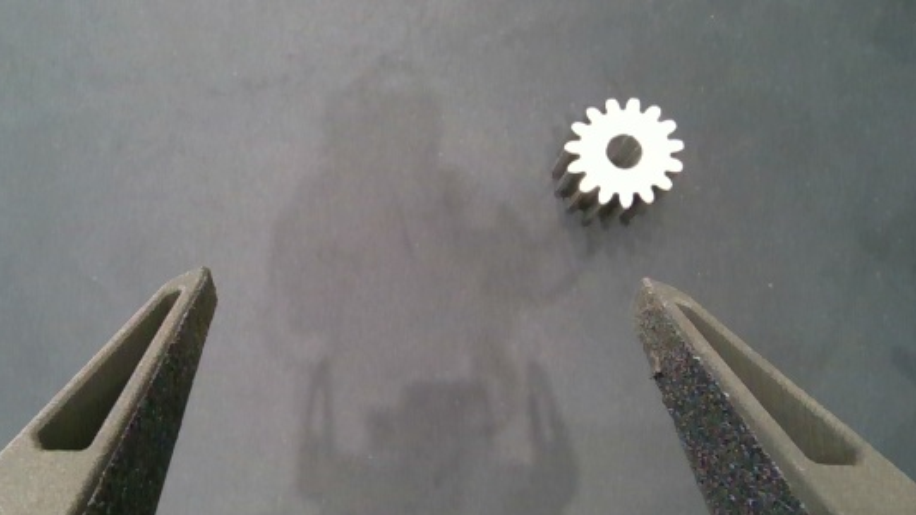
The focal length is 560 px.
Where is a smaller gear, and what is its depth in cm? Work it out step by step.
Pixel: (614, 163)
Endpoints: (575, 122), (654, 193)
Apparent span = √((654 - 575)² + (193 - 122)²) = 106 px
Actual span ≈ 4.7 cm
Depth = focal length × actual span / apparent span = 560 × 4.7 / 106 = 24.8 cm
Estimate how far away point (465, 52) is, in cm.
28.9
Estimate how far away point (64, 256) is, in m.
0.30
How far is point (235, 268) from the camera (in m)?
0.29
